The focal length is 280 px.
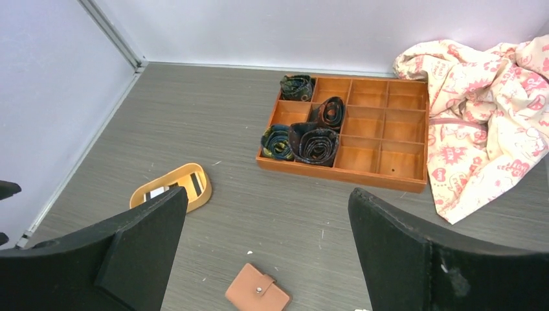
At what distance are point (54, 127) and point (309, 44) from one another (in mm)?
772

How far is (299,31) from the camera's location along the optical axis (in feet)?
2.343

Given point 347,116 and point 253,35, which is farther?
point 253,35

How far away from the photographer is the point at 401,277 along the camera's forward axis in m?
0.090

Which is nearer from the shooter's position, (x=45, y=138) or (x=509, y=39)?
(x=509, y=39)

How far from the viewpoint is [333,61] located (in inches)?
30.20

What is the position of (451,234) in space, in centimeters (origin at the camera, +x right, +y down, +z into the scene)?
(5.5, 2.3, 8.4)

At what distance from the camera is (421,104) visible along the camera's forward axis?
2.028ft

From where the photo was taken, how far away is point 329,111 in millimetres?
621

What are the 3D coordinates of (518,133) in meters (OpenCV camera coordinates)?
(0.440, -0.045, 0.491)

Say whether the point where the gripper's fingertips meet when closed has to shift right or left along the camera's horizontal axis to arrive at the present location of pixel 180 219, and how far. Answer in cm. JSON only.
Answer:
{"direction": "left", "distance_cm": 4.2}

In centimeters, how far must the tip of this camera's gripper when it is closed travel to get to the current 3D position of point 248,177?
51.5

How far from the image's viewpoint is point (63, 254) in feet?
0.203

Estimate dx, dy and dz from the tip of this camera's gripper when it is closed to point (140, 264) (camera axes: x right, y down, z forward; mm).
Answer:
(-43, 19, -52)

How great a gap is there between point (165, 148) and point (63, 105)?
0.359 metres

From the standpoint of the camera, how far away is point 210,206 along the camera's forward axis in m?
0.647

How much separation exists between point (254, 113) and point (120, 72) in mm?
571

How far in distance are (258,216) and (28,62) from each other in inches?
28.74

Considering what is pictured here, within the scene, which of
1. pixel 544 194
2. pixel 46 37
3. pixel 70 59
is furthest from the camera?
pixel 70 59

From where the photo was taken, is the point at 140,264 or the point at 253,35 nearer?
the point at 140,264

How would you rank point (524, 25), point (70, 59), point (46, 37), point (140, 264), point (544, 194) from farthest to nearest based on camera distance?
point (70, 59) → point (46, 37) → point (524, 25) → point (544, 194) → point (140, 264)

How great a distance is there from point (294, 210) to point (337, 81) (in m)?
0.343

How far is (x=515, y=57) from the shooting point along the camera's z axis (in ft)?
1.820

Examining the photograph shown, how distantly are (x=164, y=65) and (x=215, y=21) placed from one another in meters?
0.293

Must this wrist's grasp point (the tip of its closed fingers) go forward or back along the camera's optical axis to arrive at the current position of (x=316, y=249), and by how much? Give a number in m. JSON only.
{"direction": "forward", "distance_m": 0.398}

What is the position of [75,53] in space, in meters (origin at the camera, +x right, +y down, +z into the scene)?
(-0.591, -0.318, 0.836)

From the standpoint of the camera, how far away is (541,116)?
0.488 metres
